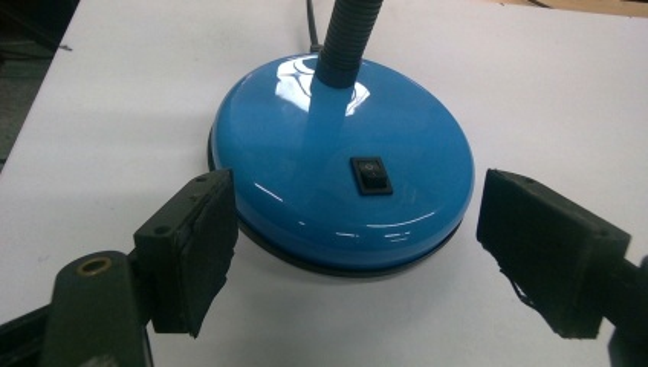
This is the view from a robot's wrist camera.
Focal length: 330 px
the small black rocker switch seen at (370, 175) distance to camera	14.8 centimetres
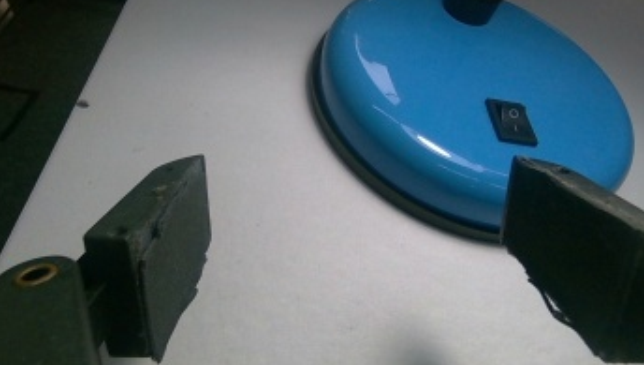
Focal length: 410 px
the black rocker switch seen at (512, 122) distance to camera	15.1 centimetres
